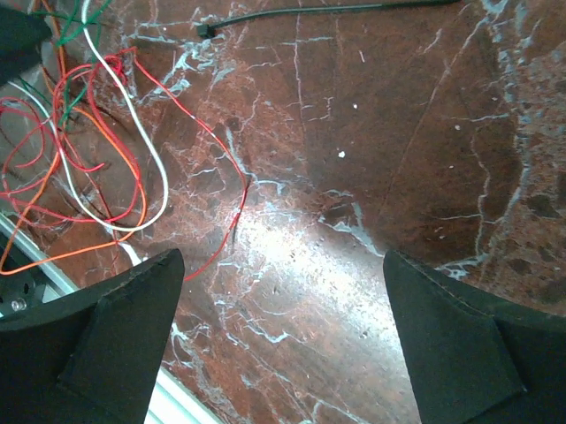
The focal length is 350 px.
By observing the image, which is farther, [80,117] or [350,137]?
[80,117]

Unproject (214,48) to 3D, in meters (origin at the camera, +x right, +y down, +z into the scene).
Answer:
(-0.041, -0.098, 0.202)

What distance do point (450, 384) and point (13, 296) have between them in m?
0.363

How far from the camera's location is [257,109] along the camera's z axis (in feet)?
0.644

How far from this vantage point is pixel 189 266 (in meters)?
0.235

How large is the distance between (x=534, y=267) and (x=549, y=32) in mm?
97

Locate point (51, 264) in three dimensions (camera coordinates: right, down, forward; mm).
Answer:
(-206, 44, 303)

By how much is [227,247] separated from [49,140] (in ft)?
0.605

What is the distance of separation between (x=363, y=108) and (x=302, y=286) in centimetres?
10.3

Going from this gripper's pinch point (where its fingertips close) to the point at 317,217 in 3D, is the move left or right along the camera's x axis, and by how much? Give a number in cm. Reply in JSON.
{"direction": "right", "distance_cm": 2.3}

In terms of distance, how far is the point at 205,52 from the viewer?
0.205 meters

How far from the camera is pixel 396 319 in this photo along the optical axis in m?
0.130

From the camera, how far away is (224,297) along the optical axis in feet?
0.744

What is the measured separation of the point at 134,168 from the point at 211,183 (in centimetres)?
6.6

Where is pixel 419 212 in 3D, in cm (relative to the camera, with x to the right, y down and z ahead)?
(6.5, -0.1, 16.8)

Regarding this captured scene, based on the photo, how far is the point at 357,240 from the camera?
18.3 centimetres

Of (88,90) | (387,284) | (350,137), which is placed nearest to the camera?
(387,284)

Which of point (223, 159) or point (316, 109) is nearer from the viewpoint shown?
point (316, 109)

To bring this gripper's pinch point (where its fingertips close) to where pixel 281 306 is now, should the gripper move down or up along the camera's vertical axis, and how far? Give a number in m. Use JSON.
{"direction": "down", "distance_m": 0.037}

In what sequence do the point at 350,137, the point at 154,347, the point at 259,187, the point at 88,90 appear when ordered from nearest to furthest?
1. the point at 154,347
2. the point at 350,137
3. the point at 259,187
4. the point at 88,90

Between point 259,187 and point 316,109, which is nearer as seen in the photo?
point 316,109

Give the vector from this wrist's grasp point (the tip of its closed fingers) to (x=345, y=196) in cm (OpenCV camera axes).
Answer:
(3.7, -2.7, 3.4)

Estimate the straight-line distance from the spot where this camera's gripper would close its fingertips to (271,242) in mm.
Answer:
56

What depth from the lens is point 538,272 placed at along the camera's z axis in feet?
0.495

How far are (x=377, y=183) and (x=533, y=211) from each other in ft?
0.223

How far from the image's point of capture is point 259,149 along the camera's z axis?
0.200m

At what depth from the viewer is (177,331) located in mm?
250
